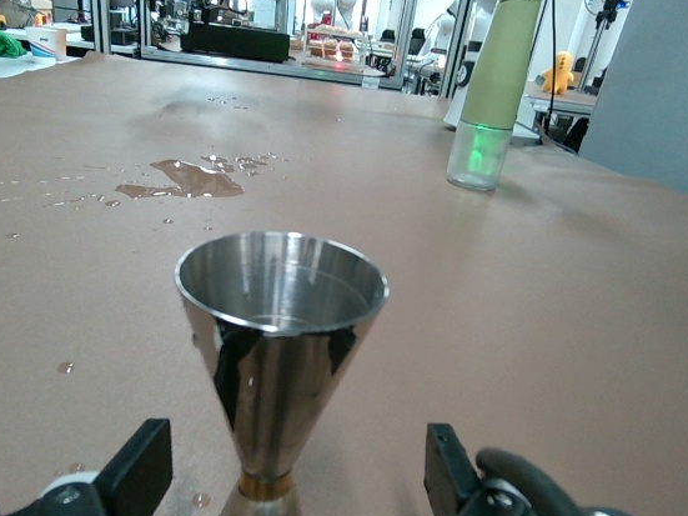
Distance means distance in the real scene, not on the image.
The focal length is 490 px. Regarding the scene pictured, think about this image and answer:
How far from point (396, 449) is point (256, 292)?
0.133 meters

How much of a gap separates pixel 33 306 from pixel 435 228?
366 mm

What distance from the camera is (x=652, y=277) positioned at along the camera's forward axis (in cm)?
46.4

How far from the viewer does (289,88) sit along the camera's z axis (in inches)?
55.66

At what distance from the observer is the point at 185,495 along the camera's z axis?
185 mm

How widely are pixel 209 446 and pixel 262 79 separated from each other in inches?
58.17

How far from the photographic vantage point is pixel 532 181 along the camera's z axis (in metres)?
0.761

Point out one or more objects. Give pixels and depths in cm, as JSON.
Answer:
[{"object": "steel jigger", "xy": [281, 337], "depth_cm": 9.1}, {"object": "pale green bottle", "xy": [497, 86], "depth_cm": 61.6}]

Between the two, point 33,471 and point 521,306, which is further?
point 521,306

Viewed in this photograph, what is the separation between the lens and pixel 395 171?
69.4cm

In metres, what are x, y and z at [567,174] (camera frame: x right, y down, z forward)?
(0.384, -0.144, 0.845)

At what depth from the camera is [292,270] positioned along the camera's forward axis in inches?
5.07

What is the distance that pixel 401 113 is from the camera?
126.8 centimetres

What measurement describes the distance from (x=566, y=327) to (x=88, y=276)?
1.106 feet

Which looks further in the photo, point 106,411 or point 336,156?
point 336,156

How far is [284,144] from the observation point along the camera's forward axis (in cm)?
75.4

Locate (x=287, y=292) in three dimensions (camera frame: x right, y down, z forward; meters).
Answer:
(-0.015, 0.009, 0.129)

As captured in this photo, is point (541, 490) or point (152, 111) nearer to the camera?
point (541, 490)
